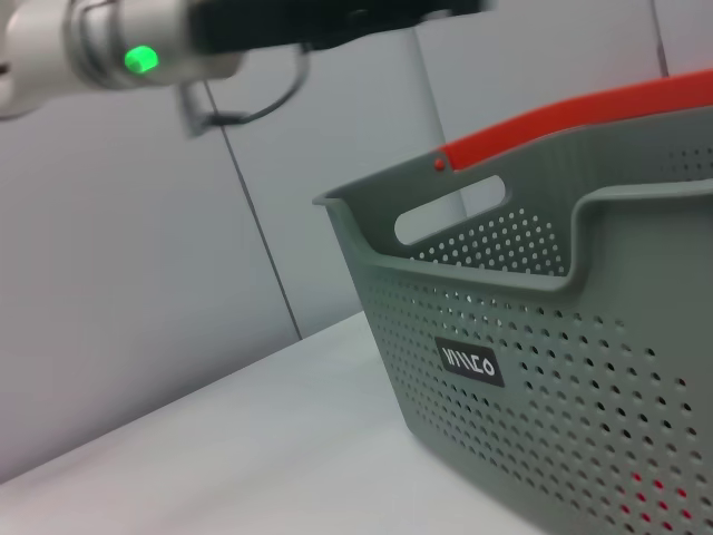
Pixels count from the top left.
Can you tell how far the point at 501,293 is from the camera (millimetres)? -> 312 millimetres.
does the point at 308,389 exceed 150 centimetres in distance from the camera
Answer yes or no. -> No.
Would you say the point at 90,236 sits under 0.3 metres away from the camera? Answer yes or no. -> No.
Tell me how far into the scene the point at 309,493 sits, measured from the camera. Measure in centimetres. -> 50 centimetres.
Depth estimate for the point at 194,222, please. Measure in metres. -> 0.80 metres.
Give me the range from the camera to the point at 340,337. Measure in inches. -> 31 inches.
